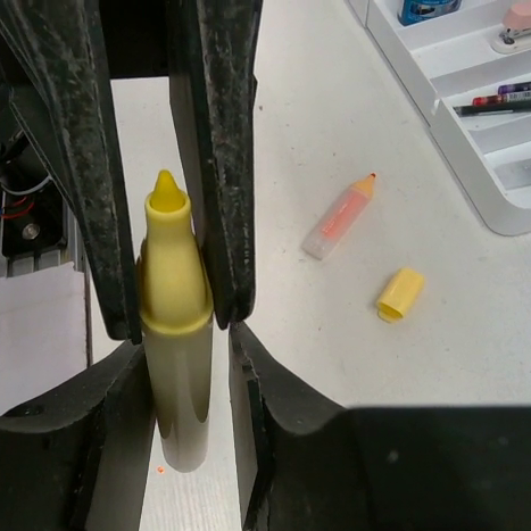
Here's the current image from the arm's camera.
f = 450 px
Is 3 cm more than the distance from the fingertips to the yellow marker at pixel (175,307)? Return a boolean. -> false
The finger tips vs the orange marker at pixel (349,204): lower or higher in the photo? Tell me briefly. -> In the photo, the finger tips appear lower than the orange marker at pixel (349,204).
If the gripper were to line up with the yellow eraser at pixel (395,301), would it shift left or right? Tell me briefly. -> My answer: right.
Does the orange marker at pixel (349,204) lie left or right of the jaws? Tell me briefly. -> Pretty sure it's right.
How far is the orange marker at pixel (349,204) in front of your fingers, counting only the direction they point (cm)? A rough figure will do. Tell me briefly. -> Around 23 cm forward.
